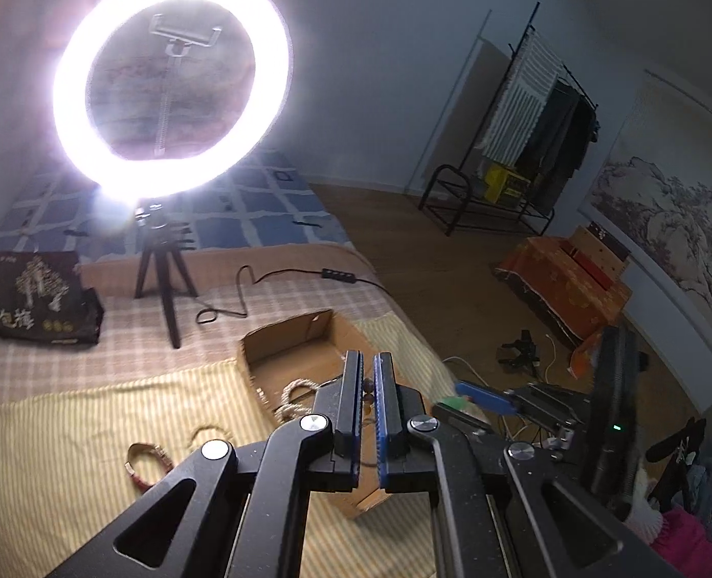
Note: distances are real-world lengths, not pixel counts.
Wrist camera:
distance the spot at (566,336) to the spot at (332,299)	143.6 centimeters.
farther target (the spot at (204,76), the spot at (273,239))	The spot at (273,239).
estimated depth of the spot at (566,336)	139.9 centimeters.
depth of the spot at (582,382)	120.5 centimeters.
the spot at (386,191) camera range	214.1 centimeters.
depth of the spot at (258,205)	80.4 centimeters.
the spot at (386,191) → the spot at (258,205) length	149.3 centimeters.
Distance (the spot at (204,76), the spot at (582,382))	172.7 centimeters.
